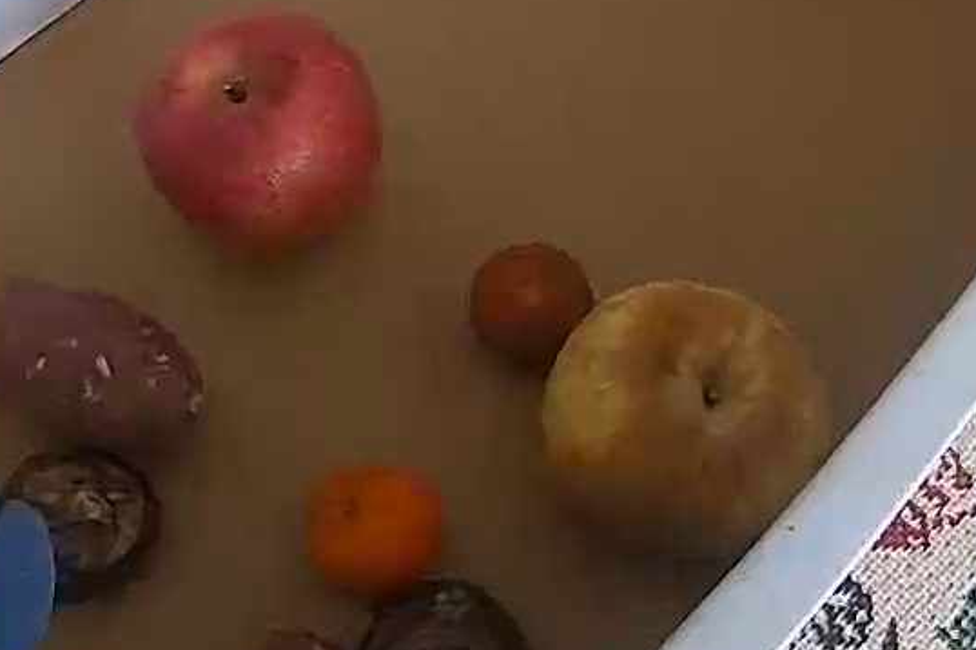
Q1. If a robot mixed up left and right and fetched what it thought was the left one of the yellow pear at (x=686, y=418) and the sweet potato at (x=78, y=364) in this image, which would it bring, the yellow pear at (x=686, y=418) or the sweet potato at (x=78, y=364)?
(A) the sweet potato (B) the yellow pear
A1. B

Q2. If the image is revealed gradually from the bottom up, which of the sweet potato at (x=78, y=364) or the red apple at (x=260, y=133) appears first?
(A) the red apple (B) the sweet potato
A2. B

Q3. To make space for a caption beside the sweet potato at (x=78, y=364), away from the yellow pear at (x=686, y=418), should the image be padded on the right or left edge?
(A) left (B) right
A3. A

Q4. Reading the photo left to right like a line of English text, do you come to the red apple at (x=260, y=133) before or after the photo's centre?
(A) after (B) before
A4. B

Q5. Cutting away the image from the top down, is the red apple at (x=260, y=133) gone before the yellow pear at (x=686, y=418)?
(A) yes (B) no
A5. A

